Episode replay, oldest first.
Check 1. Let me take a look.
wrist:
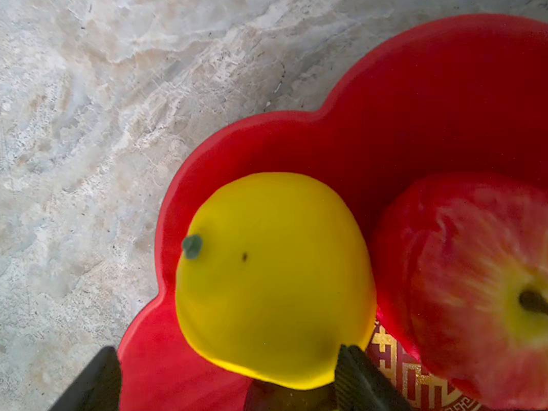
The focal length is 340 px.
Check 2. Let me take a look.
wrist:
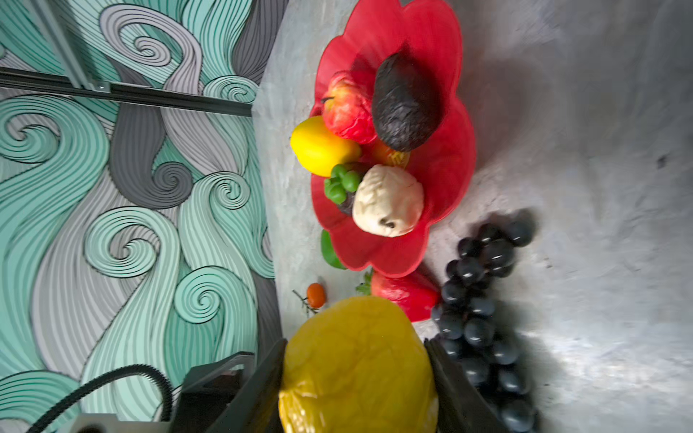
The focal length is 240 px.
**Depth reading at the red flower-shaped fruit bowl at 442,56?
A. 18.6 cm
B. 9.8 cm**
A

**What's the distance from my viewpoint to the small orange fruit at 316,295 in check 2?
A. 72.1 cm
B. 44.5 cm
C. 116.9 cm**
B

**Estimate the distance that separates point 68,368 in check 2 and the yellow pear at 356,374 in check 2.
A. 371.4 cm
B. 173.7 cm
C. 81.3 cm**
C

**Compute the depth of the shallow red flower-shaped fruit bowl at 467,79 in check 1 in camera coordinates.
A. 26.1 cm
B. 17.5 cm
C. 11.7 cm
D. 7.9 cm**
C

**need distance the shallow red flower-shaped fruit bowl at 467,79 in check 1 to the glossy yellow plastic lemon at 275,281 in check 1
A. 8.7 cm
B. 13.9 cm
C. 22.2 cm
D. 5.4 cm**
A

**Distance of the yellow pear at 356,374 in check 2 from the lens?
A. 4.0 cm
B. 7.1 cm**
B

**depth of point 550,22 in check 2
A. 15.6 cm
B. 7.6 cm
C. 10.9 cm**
A

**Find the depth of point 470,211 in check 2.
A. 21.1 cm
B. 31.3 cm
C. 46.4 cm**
A

